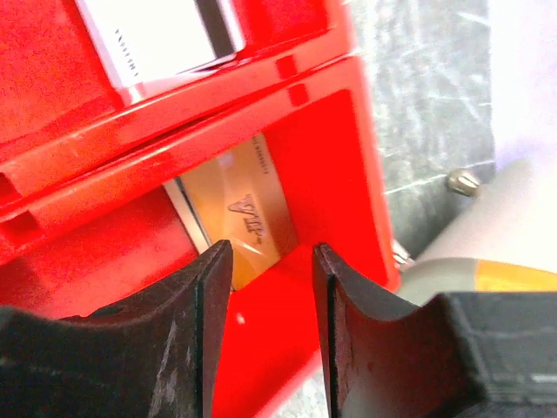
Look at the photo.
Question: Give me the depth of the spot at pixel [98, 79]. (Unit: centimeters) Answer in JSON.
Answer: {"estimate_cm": 14.7}

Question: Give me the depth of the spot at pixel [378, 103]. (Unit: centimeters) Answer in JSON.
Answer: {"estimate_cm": 26.3}

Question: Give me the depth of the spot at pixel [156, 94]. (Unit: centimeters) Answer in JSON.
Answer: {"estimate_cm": 9.4}

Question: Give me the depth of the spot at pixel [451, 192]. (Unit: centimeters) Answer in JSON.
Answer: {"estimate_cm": 35.6}

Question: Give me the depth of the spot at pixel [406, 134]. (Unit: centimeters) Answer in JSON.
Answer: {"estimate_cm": 29.2}

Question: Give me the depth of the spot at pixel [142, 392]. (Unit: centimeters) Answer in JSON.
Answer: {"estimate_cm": 6.0}

